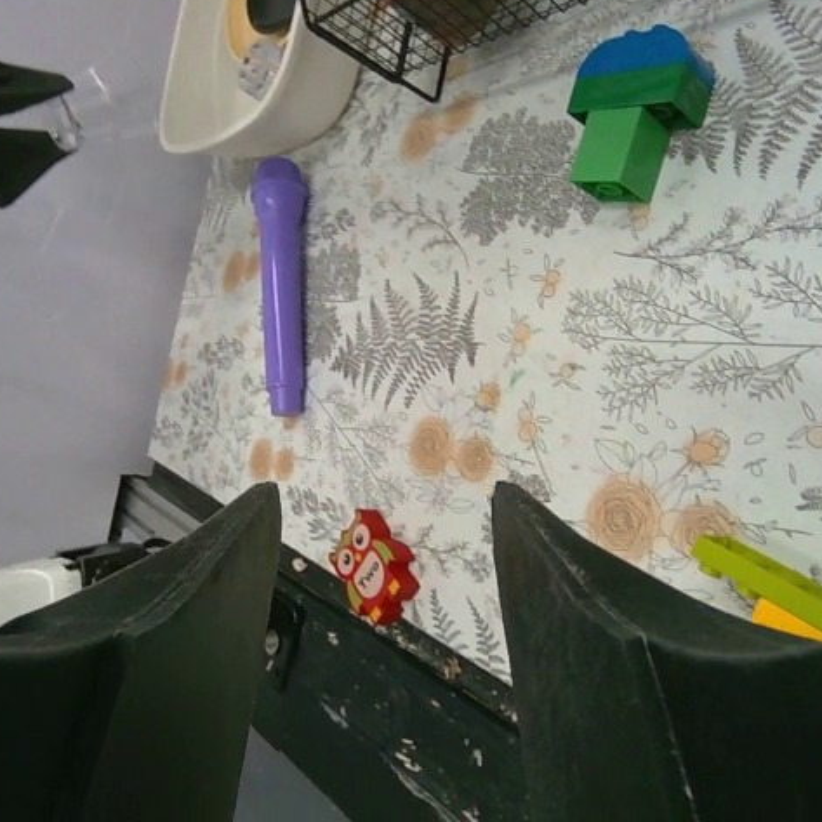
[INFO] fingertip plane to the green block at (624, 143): 9.4 inches.
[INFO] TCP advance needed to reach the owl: 5.3 inches.
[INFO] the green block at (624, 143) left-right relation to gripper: Right.
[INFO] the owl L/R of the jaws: Left.
